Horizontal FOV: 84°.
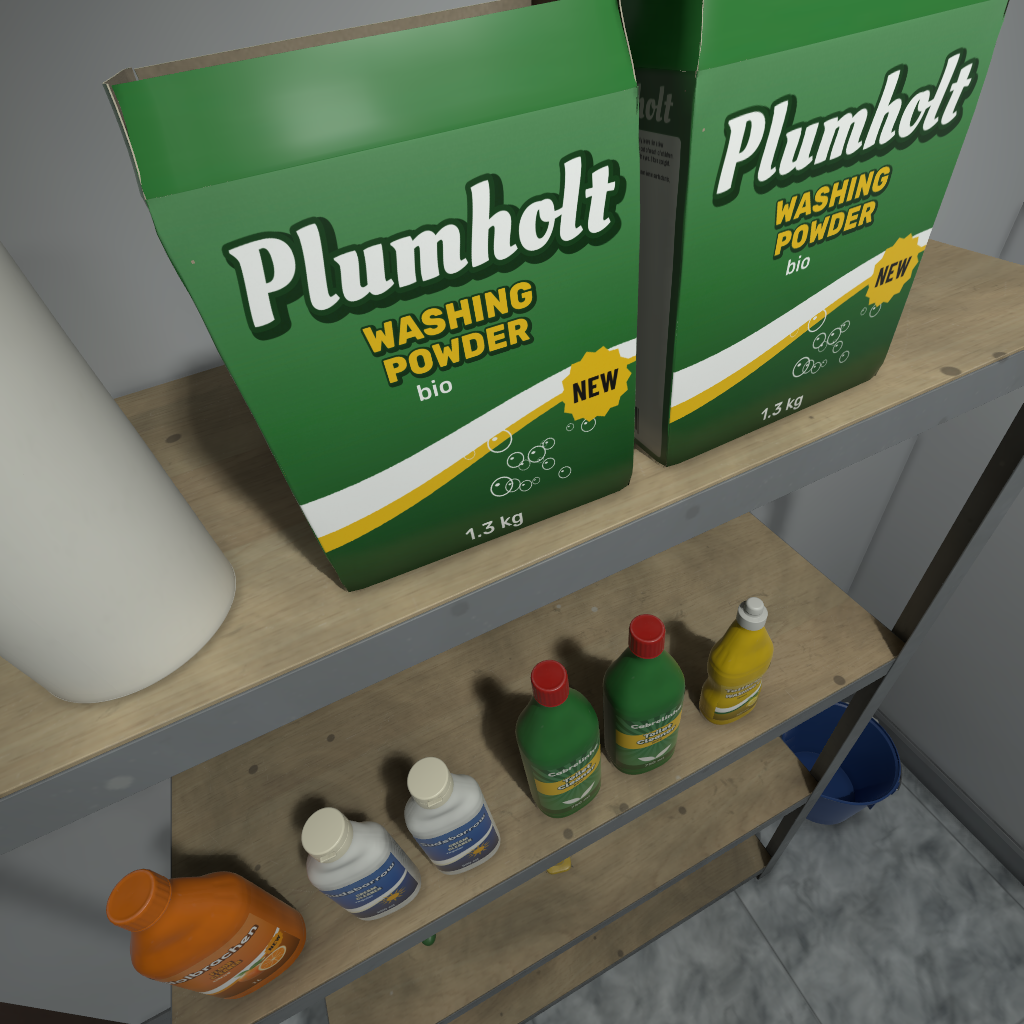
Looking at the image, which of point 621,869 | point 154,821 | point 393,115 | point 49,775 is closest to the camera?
point 393,115

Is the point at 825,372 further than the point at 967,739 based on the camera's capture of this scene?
No

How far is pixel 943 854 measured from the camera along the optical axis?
1.522 meters

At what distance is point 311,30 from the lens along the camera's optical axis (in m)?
0.451

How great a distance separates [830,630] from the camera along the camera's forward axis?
82.5cm

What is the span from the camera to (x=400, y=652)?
1.065ft

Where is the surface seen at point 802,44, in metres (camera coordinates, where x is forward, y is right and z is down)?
(0.240, 0.122, -0.197)

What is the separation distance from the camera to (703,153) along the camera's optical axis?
250 millimetres

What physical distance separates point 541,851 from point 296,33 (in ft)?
2.720

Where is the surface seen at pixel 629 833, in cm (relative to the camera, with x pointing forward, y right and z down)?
(111.6, 23.0, 62.9)

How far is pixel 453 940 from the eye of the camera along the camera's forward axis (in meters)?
1.028

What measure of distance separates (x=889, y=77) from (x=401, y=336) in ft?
0.852

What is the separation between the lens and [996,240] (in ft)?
3.185

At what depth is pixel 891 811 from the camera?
1.609 metres

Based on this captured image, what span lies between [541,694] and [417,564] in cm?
25.3

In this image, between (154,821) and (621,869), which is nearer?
(154,821)

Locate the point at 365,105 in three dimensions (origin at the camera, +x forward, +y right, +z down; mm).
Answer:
(194, -50, -138)

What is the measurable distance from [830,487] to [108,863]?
1551mm

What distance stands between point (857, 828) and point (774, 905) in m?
0.329

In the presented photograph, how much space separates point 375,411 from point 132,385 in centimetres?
42.4

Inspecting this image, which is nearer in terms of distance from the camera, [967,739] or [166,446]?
[166,446]

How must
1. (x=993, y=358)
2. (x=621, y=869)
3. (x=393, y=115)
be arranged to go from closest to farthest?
1. (x=393, y=115)
2. (x=993, y=358)
3. (x=621, y=869)

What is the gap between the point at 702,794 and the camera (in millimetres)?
1150
